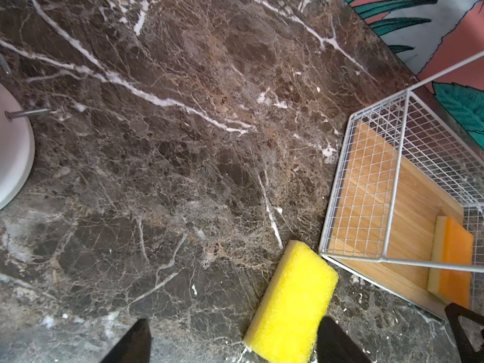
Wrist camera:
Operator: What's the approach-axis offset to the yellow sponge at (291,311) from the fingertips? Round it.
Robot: 12 cm
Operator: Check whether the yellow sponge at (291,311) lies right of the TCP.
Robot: Yes
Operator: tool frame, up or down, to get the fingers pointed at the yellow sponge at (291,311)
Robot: Down
